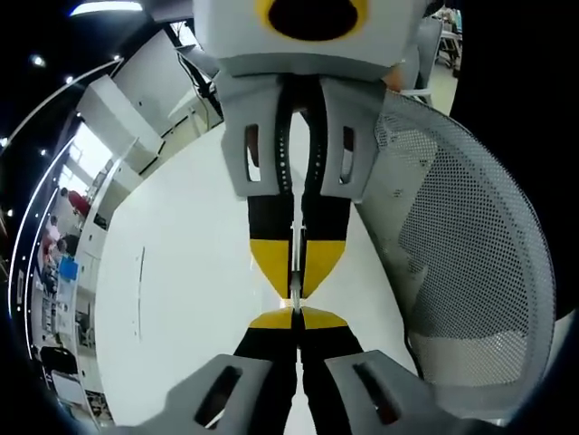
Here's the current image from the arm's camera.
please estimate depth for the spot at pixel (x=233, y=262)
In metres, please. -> Its depth is about 0.325 m.
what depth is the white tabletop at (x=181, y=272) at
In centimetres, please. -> Its depth is about 35.8 cm.
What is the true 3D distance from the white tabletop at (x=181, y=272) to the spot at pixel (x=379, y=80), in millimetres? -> Close to 450 mm.
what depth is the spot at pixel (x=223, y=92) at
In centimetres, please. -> It's about 7.2 cm away.
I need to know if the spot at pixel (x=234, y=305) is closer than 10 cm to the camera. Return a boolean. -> false
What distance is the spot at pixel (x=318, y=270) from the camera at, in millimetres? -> 118 mm.
